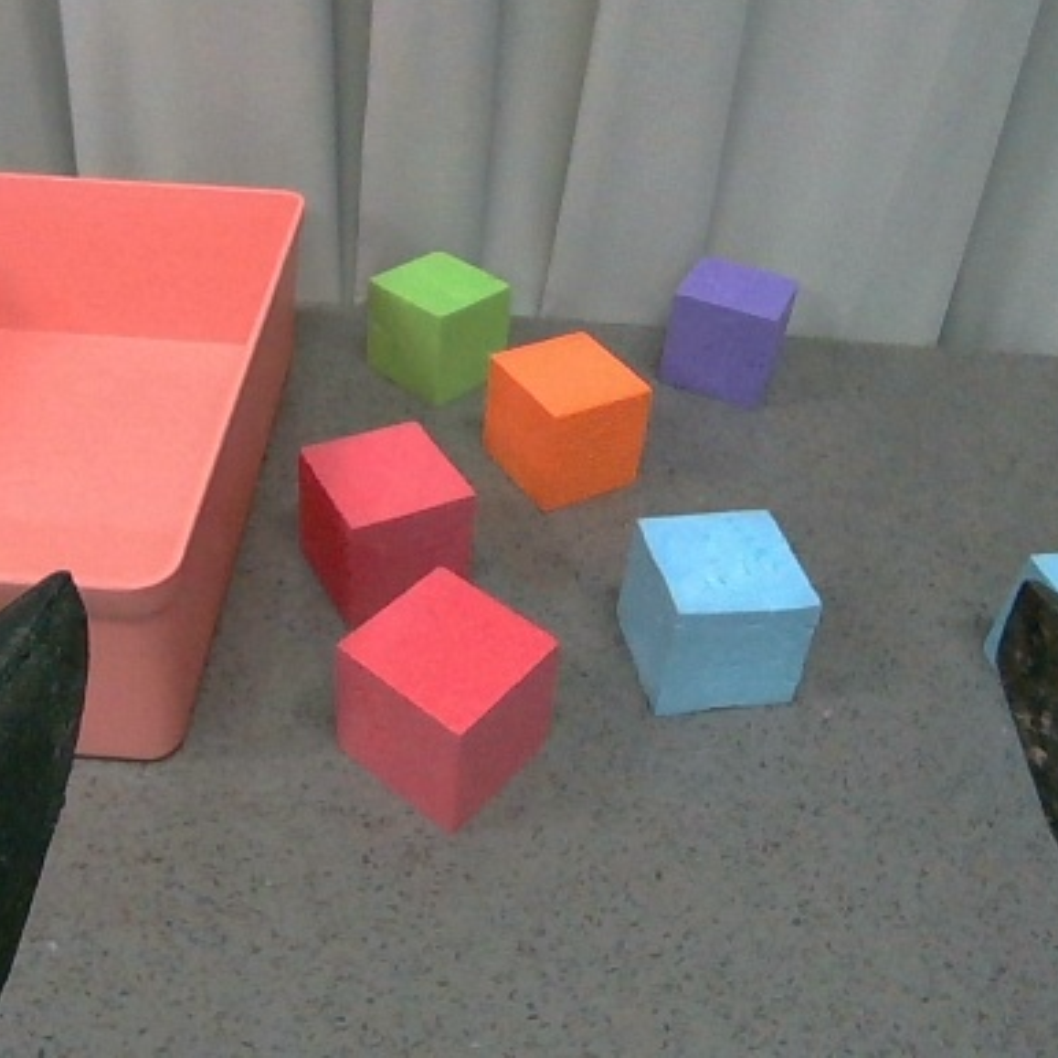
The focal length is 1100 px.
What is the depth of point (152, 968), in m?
0.354
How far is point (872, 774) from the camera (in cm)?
43.4
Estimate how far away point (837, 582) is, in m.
0.529
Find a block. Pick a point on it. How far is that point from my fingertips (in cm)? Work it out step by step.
Where the fingertips would meet: at (544, 615), depth ≈ 10.2 cm
Block: at (445, 686), depth ≈ 38.4 cm
Ahead = object depth − fingertip depth = 38.4 − 10.2 = 28.2 cm
Right of the fingertips ≈ -0.6 cm
Down from the fingertips ≈ 7.6 cm
Total distance = √(ahead² + right² + down²) = √(28.2² + (-0.6)² + 7.6²) = 29.2 cm
